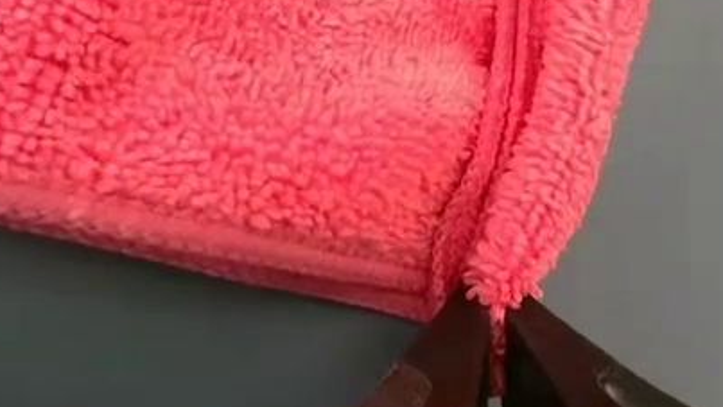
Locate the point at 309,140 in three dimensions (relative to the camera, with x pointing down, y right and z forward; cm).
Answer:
(-1.2, -1.0, 11.6)

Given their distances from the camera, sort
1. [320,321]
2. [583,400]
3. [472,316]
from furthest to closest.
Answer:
[320,321], [472,316], [583,400]

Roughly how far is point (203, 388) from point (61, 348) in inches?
0.97

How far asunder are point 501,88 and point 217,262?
70 millimetres

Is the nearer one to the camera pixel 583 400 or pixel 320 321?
pixel 583 400

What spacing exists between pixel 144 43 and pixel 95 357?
0.056 metres

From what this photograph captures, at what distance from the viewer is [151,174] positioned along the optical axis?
0.106m

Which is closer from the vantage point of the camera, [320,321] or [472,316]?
[472,316]

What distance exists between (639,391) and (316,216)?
6.8 cm

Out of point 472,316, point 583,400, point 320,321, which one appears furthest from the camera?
point 320,321

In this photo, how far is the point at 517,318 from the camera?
0.287 feet

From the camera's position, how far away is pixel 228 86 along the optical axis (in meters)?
0.114

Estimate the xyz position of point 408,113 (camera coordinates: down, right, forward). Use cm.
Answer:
(-1.9, 1.0, 12.3)

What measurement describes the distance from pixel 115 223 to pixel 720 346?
18.8 centimetres

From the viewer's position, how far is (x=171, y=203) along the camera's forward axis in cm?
10.7

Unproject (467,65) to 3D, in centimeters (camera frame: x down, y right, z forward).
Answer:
(-3.2, 2.4, 13.2)

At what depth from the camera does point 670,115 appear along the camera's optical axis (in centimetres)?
18.7

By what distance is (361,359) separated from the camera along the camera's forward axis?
0.126 metres

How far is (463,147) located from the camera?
12.4 centimetres

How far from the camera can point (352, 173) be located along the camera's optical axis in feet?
0.384

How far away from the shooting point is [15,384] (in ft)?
0.333
